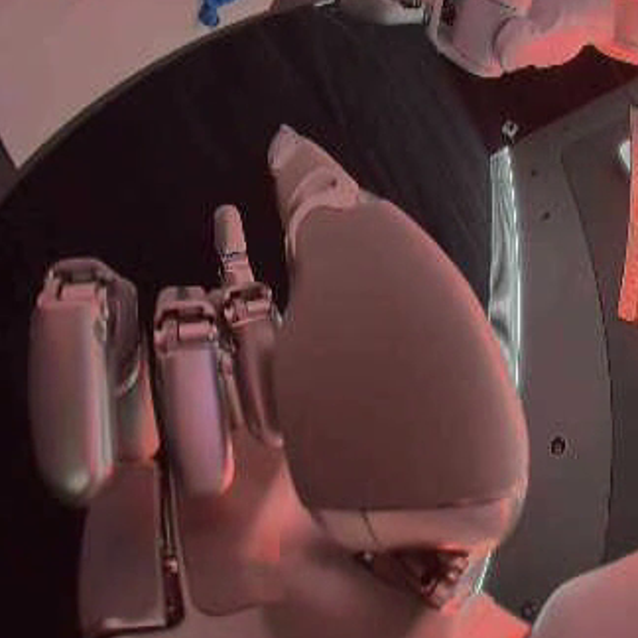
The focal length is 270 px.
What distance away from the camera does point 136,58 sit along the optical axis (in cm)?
17.2

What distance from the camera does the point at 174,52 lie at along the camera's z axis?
0.701 feet

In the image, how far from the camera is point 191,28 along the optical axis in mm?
204

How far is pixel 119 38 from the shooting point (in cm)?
13.3

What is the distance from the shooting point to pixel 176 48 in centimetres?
21.1

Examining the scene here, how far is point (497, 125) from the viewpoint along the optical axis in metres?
1.919

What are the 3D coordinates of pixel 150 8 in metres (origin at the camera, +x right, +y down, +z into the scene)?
(-0.150, -0.213, 0.135)

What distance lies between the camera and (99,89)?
6.26 inches

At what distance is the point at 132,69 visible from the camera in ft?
0.590

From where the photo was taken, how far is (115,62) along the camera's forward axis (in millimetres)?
150
